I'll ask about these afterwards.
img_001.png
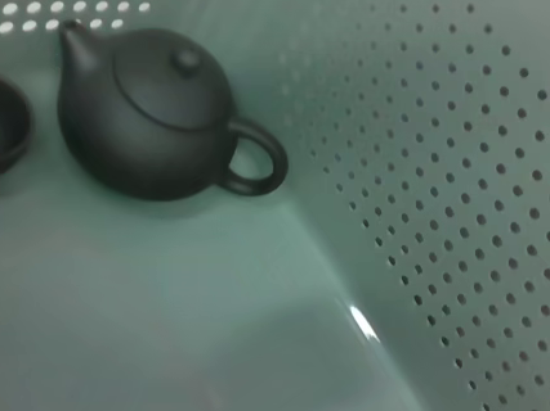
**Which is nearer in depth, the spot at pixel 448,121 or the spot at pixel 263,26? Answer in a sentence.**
I'd say the spot at pixel 448,121.

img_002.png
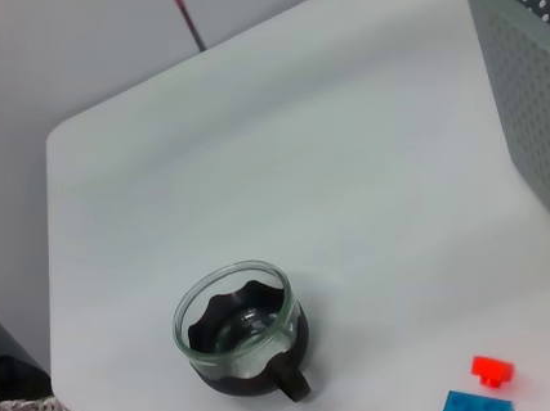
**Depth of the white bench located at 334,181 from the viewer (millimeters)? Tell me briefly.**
Roughly 577 millimeters.

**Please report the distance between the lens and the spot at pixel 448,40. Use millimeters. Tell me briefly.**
653 millimeters from the camera.

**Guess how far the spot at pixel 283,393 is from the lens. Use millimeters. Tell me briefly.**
Estimated at 454 millimeters.

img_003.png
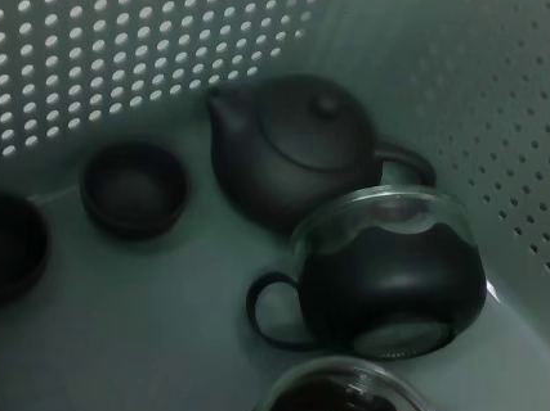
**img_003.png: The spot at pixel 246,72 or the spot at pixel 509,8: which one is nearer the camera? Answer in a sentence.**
The spot at pixel 509,8 is in front.

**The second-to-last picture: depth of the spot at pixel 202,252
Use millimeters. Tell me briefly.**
Estimated at 575 millimeters.

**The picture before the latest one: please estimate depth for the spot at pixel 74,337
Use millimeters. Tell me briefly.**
Looks like 562 millimeters.

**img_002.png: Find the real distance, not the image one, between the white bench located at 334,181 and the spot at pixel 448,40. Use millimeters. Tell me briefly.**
Best guess: 173 millimeters.

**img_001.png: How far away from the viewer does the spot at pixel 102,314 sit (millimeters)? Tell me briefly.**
Roughly 314 millimeters from the viewpoint.

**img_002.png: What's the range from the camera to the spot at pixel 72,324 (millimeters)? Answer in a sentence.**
The camera is 572 millimeters from the spot at pixel 72,324.

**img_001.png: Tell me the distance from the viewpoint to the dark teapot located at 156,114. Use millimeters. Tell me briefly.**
319 millimeters.

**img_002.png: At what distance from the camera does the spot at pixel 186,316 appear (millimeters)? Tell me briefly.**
Maybe 469 millimeters.

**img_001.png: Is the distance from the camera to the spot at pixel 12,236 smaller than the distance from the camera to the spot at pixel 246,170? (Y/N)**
Y.

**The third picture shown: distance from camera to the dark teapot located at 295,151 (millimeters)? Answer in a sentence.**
Its depth is about 342 millimeters.

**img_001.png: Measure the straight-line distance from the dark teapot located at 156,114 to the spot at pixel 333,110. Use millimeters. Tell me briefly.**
Close to 84 millimeters.

